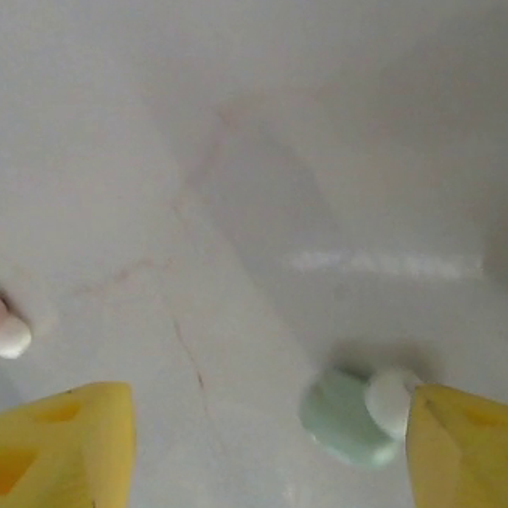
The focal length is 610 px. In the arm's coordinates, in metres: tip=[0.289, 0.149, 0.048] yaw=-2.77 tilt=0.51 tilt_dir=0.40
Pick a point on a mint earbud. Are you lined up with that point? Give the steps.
Mint earbud: pixel (356, 415)
Going straight down, the gripper lands at: (356, 293)
Error right in the picture ≈ 0.004 m
Error up in the picture ≈ -0.025 m
Picture right, in the arm's axes = (cos(yaw), sin(yaw)) = (cos(-2.77), sin(-2.77)) = (-0.932, -0.363)
Picture up, in the arm's axes = (-sin(yaw), cos(yaw)) = (0.363, -0.932)
Move = error right × picture right + error up × picture up = 0.004 × (-0.932, -0.363) + (-0.025) × (0.363, -0.932) = (-0.013, 0.022) m
New position = tip + move = (0.289, 0.149) + (-0.013, 0.022) = (0.276, 0.171) m
Length of the move = √((-0.013)² + 0.022²) = 0.026 m
Lined up (within 0.02 m)? 0.026 ≥ 0.02, so no
